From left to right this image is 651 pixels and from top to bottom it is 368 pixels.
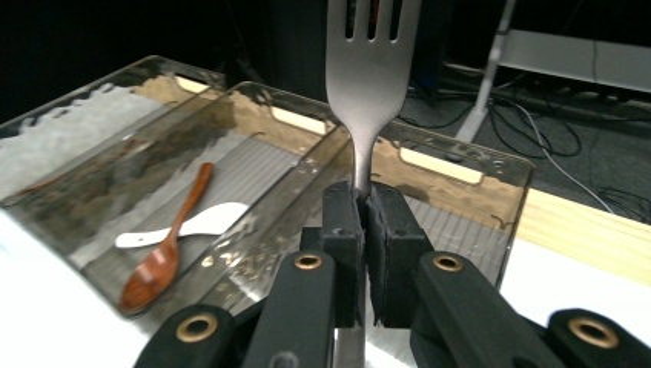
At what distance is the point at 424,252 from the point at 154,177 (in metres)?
0.374

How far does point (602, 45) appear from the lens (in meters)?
1.294

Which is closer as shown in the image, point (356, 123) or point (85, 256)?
point (356, 123)

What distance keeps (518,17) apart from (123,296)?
6.213 feet

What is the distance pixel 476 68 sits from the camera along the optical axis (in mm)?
1851

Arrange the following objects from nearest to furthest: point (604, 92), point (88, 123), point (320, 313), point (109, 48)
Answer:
point (320, 313) < point (88, 123) < point (109, 48) < point (604, 92)

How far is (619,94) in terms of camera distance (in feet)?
5.041

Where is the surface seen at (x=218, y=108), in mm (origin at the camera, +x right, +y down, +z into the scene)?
(-132, -95, 415)

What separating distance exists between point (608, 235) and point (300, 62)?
4.023 feet

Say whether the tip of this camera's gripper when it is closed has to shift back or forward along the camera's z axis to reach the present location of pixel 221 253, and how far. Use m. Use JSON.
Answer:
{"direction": "forward", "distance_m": 0.131}

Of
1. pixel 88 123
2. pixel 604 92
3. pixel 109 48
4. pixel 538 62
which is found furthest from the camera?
pixel 604 92

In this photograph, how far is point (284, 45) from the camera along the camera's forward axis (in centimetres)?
133.8

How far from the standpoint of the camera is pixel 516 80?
1683mm

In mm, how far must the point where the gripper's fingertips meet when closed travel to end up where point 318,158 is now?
204

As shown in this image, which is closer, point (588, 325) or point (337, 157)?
point (588, 325)

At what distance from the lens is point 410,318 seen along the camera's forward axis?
0.244 ft

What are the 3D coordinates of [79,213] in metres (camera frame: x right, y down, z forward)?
(-0.239, 0.029, 0.322)

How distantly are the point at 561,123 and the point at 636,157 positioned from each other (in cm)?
30.1

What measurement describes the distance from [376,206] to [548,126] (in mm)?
1745

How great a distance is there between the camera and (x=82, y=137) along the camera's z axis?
0.442m

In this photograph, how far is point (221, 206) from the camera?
1.113ft

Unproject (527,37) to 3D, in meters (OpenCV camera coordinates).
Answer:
(0.838, -0.609, 1.373)

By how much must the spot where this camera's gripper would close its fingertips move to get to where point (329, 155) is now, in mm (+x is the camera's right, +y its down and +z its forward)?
(-5, -34, 210)

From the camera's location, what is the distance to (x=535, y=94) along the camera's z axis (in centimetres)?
165.1

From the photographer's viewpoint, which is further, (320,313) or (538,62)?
(538,62)

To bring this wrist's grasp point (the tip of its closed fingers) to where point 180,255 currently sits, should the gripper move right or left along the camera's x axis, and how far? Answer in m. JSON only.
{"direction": "left", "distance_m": 0.147}

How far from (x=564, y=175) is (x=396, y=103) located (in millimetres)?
1507
